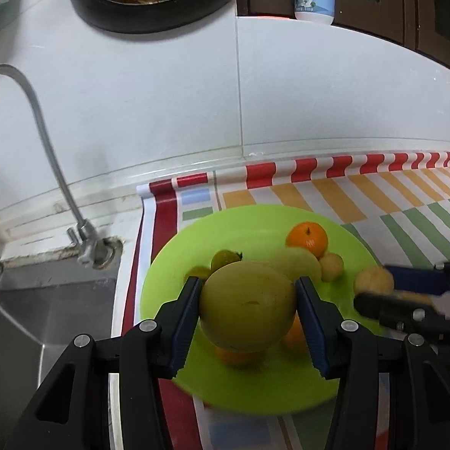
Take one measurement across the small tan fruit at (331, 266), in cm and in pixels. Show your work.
True size ≈ 2.7 cm
Edge pixels: (330, 252), (333, 281)
Apparent size = sqrt((333 - 330)^2 + (281 - 252)^2) = 29 px
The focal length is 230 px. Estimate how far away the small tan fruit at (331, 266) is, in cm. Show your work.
Distance = focal length * true size / apparent size = 230 * 2.7 / 29 = 21.4 cm
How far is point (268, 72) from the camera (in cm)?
26.5
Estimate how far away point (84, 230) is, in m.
0.233
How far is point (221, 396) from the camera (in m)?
0.125
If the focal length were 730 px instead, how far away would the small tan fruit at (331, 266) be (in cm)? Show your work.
Distance = focal length * true size / apparent size = 730 * 2.7 / 29 = 68.0 cm
